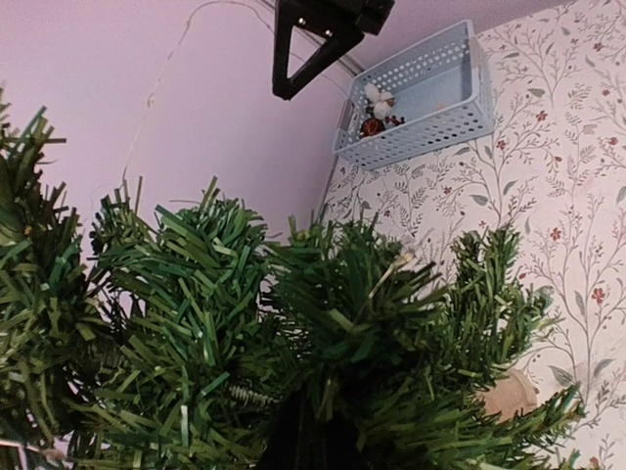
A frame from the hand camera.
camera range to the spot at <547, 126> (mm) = 357
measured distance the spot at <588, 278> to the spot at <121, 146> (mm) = 674
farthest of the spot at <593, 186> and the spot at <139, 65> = spot at <139, 65>
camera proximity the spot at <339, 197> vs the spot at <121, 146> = spot at <121, 146>
